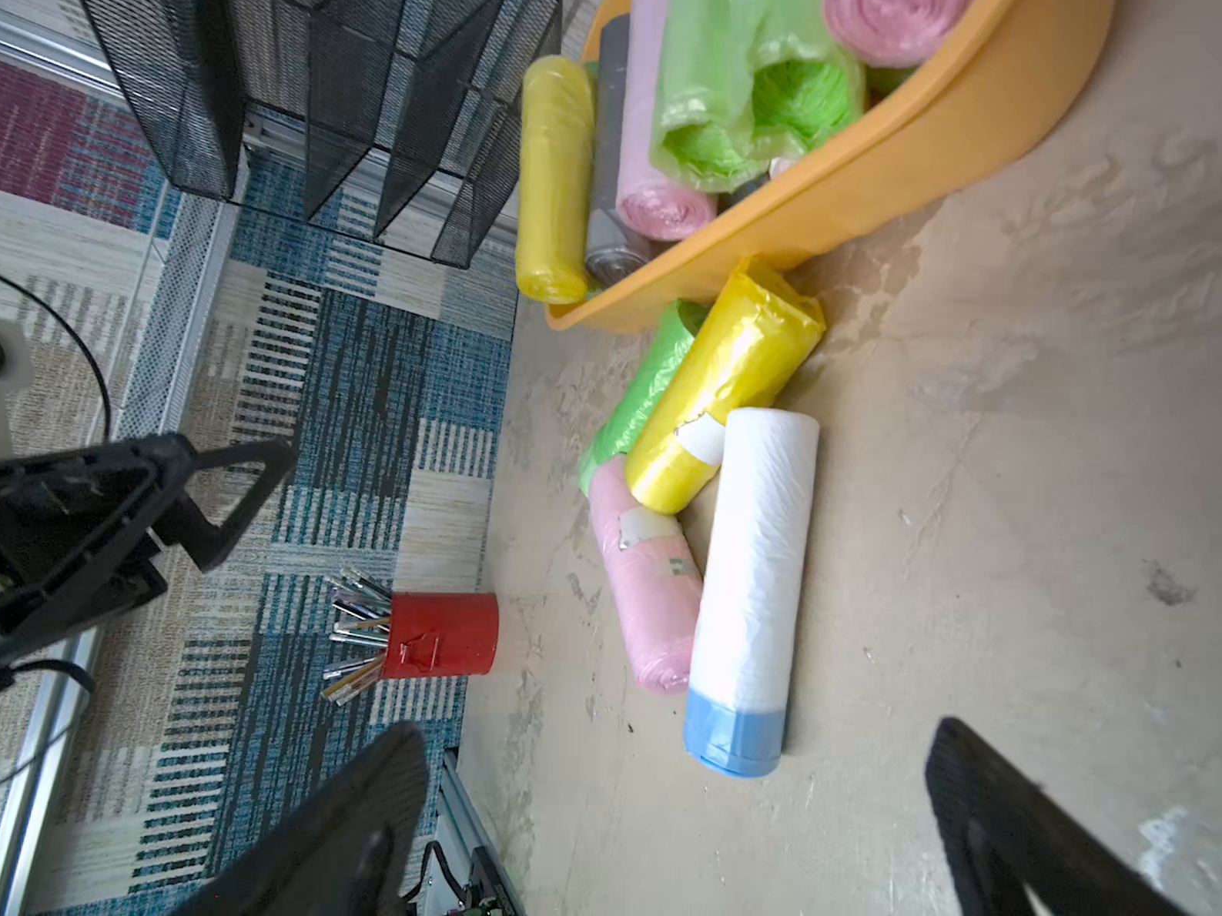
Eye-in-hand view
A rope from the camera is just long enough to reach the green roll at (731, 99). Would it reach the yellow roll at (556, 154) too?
No.
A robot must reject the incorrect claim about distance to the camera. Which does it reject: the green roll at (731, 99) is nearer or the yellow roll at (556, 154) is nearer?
The yellow roll is nearer.
